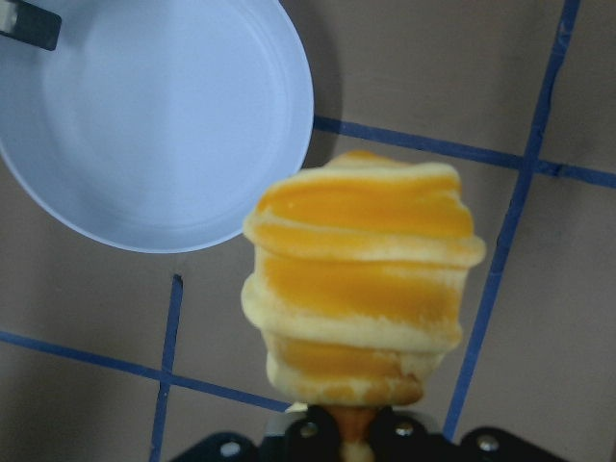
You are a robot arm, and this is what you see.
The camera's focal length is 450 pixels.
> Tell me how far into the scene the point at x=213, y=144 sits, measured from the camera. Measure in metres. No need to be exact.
About 0.35m.
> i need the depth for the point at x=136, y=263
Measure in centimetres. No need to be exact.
Approximately 38cm.
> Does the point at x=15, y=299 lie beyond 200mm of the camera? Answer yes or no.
yes
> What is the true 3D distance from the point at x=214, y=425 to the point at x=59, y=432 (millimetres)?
approx 155mm
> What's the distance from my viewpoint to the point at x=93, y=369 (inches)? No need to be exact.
It's about 16in away.
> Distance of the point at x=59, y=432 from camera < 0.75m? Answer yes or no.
yes
